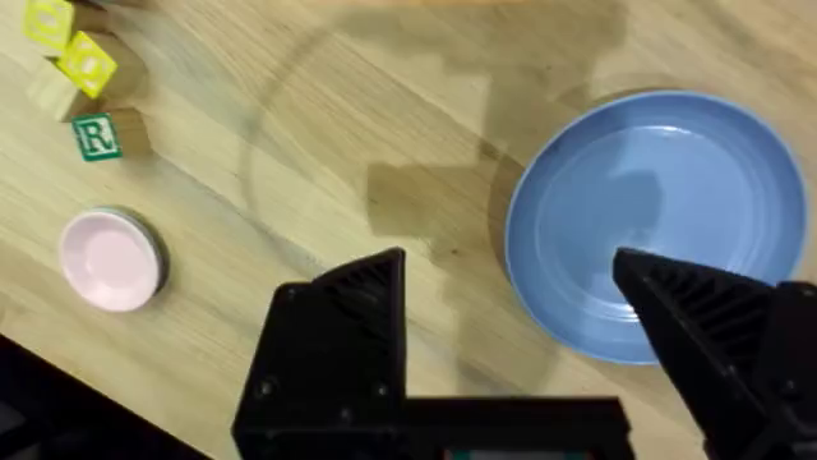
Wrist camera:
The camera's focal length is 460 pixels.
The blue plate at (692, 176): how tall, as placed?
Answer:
Approx. 1.7 centimetres.
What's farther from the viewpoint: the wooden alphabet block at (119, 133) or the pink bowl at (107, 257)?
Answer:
The pink bowl.
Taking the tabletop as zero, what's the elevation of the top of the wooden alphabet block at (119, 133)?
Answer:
Approx. 3.4 centimetres.
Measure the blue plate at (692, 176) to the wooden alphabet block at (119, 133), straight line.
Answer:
Approx. 37.3 centimetres.
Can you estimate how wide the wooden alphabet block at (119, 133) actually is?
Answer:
Approx. 2.9 centimetres.
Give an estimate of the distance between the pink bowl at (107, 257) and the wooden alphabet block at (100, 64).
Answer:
Approx. 14.3 centimetres.
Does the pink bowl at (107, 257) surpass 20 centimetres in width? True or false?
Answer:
False.
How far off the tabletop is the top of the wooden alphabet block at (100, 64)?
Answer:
Approx. 3.5 centimetres.
